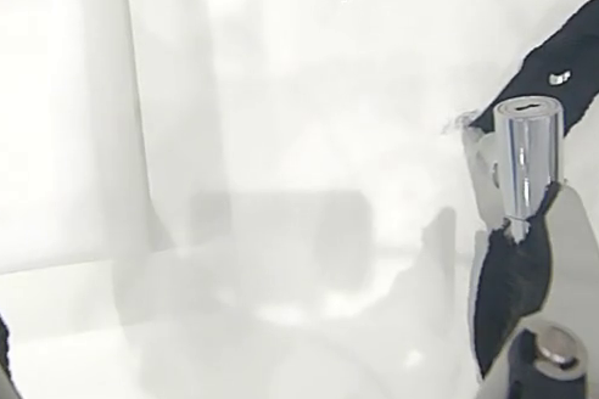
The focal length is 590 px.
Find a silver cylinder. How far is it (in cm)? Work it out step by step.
Pixel: (527, 127)
Opposite edges: (496, 167), (561, 164)
Apparent span = √((561 − 496)² + (167 − 164)²) = 65 px
Actual span ≈ 1.8 cm
Distance from the camera = focal length × actual span ÷ apparent span = 590 × 1.8 ÷ 65 = 16.3 cm
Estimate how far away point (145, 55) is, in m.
0.24
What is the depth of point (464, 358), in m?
0.20
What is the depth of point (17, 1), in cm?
21.3
